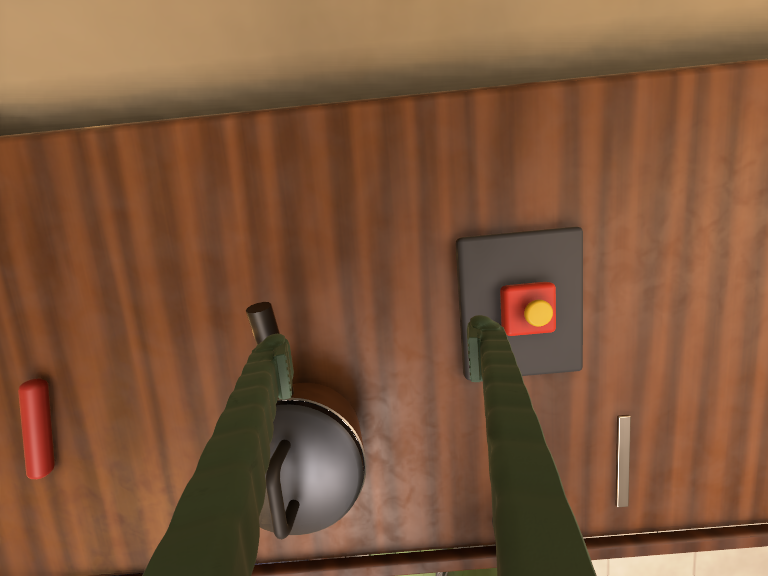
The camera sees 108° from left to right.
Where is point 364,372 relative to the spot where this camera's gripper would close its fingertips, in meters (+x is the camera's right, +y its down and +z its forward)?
(-0.021, 0.056, 0.116)

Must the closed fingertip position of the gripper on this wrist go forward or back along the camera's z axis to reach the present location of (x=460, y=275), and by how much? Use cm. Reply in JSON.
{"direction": "forward", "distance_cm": 8.5}

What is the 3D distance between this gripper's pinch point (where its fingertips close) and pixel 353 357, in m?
0.124

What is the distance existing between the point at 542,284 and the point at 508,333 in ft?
0.208

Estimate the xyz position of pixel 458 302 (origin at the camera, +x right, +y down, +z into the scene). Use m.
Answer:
(0.090, 0.017, 0.333)

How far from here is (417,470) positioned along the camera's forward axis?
362 mm

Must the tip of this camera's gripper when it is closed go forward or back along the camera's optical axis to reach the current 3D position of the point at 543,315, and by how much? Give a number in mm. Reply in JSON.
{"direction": "forward", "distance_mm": 54}

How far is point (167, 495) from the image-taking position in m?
0.367

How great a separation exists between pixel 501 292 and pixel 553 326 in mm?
66

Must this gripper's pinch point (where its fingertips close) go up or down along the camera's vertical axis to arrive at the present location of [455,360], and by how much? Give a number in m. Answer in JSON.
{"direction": "down", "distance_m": 0.040}

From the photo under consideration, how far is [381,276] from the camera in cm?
32.9

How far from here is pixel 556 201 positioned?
0.318 metres

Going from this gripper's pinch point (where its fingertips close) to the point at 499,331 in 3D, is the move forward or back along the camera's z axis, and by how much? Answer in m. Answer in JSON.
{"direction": "back", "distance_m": 0.031}

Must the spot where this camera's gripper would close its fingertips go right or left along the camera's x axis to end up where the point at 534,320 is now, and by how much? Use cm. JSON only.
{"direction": "right", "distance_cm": 15.7}

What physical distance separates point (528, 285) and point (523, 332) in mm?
51

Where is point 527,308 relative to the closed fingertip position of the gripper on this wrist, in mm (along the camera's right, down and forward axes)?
(150, -29, 54)

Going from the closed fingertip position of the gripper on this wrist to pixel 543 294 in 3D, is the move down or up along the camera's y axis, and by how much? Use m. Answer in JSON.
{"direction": "up", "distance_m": 0.043}

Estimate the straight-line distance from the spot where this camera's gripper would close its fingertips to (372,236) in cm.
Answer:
14.5

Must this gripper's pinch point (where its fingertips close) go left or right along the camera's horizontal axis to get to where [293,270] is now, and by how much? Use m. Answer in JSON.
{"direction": "left", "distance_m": 0.103}

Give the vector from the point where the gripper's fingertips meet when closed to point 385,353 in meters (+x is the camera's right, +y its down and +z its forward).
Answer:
(0.006, 0.031, 0.113)
